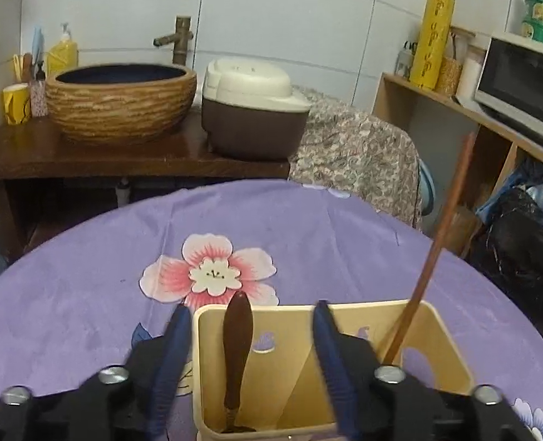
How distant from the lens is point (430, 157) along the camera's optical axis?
1196mm

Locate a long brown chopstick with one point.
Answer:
(429,262)

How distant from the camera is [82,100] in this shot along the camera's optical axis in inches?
22.75

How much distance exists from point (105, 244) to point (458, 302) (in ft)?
1.589

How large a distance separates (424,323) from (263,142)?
1.812ft

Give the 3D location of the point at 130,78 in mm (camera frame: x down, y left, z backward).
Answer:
(-407, 397, -855)

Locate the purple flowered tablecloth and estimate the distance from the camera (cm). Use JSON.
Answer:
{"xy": [84, 306], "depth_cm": 31.4}

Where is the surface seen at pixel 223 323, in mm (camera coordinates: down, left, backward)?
(53, 24, -170)

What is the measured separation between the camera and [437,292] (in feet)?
1.421

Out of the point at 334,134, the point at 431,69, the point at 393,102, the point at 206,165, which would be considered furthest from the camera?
the point at 393,102

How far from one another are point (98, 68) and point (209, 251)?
71.1 centimetres

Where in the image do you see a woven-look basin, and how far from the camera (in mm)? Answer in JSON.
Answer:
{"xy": [120, 100], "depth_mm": 599}

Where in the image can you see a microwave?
(540,89)

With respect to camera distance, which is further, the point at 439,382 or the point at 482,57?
the point at 482,57

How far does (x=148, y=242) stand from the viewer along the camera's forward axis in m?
0.417

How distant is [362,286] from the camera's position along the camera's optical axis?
0.421m

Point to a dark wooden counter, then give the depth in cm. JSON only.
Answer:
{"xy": [118, 161], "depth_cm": 62.7}

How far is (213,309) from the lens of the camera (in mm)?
164

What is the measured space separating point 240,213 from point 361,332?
32.9cm

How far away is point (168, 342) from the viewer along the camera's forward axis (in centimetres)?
9.4

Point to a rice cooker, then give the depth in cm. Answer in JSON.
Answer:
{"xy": [251, 111], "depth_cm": 62.7}

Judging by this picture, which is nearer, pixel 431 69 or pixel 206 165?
pixel 206 165

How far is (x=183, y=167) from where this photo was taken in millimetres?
675
